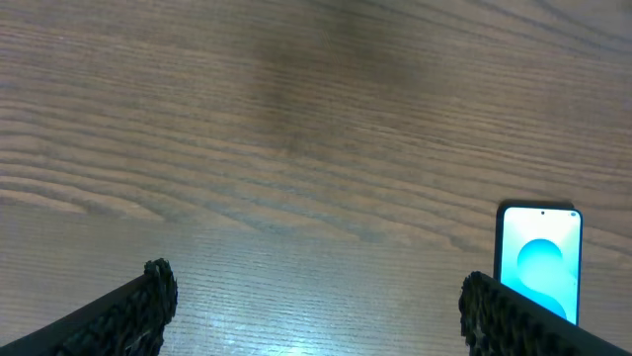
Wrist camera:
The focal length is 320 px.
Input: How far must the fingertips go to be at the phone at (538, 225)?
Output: 26.4 centimetres
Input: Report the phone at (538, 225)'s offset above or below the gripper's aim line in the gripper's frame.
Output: down 8.7 centimetres
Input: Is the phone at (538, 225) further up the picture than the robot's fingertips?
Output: yes
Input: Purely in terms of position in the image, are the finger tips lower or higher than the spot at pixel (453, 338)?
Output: higher
